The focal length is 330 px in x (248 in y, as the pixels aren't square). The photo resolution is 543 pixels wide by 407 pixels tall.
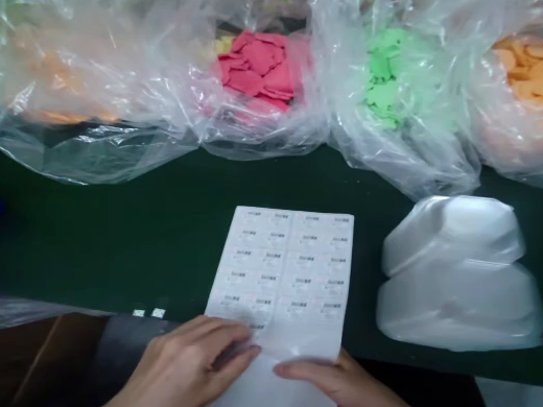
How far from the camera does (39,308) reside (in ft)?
2.057

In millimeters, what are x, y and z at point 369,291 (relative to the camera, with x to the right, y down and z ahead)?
(118, 140, 393)

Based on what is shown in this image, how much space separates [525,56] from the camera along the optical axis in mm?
632

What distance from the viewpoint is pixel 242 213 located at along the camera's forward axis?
472 mm

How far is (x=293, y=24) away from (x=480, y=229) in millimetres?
700

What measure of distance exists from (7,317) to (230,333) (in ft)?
1.867

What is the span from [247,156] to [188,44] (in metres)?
0.271

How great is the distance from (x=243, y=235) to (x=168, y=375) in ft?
0.774

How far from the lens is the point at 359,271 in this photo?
40.9cm

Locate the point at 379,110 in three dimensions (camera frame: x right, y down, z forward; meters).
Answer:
(0.175, -0.198, 0.571)

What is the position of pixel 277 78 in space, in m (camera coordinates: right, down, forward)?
(0.009, -0.285, 0.605)

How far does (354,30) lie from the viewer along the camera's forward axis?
0.484 metres

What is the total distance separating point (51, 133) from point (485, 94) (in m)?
0.698

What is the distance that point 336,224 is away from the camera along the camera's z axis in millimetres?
455

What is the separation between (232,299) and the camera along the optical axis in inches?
15.51

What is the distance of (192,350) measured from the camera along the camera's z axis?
271 mm

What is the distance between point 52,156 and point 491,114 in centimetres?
66.4

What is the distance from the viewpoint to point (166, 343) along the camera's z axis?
281mm
